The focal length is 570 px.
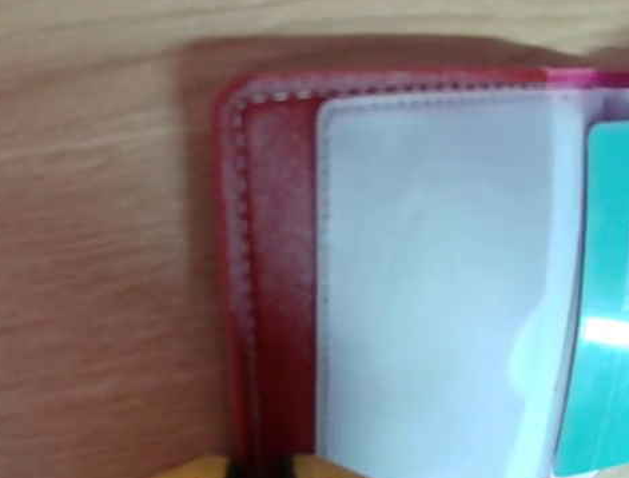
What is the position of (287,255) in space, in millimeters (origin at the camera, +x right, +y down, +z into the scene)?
(-4, 2, 84)

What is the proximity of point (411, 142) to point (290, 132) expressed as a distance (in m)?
0.019

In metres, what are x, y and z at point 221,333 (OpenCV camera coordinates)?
(-0.014, 0.015, 0.086)

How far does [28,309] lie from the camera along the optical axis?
73 mm

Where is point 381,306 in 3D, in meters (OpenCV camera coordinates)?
(0.011, 0.011, 0.091)

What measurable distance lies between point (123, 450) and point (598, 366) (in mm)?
98

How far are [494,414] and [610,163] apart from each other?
5.4cm

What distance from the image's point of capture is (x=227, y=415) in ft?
0.297

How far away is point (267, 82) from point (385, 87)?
18 millimetres

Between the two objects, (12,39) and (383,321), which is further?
(383,321)

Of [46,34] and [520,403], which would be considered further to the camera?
[520,403]

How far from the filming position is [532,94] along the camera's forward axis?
3.54 inches

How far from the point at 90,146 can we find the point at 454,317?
6.6 cm

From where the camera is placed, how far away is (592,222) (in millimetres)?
100

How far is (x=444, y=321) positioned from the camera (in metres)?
0.095

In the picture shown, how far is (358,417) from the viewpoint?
0.095 metres

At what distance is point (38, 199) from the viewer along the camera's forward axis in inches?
2.77

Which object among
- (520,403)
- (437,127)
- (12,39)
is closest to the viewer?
(12,39)

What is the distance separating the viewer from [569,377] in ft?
0.367

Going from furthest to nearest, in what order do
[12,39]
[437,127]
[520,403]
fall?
[520,403]
[437,127]
[12,39]

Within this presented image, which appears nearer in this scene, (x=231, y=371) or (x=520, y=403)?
(x=231, y=371)

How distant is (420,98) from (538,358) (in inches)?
2.34

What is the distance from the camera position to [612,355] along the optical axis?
109 mm
